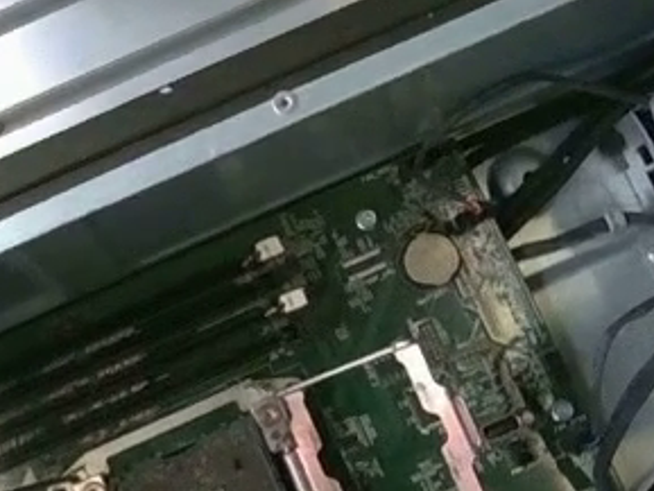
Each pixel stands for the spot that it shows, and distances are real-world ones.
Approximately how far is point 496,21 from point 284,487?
18.6cm

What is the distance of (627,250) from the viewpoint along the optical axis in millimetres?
372

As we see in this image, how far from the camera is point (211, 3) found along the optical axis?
0.374 metres

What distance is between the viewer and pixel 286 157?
274 millimetres

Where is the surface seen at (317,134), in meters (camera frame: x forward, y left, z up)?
(0.265, 0.003, 0.032)

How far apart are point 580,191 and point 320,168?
11.9 cm

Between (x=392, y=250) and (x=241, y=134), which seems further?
(x=392, y=250)

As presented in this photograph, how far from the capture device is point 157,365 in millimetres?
325

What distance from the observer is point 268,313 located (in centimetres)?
33.0

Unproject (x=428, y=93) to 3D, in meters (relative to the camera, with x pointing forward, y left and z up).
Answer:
(0.281, -0.029, 0.045)

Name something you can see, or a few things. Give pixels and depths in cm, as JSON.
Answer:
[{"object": "locking lever", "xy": [336, 369], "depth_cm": 33.3}, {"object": "cpu cover", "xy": [306, 458], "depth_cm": 31.8}]

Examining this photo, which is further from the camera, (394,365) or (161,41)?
(161,41)

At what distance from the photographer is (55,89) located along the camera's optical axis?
361 mm

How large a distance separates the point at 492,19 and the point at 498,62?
0.085m

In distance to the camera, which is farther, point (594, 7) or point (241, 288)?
point (241, 288)

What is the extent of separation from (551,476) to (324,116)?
195mm

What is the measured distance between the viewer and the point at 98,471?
31.5cm

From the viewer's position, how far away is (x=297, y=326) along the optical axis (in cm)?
32.8
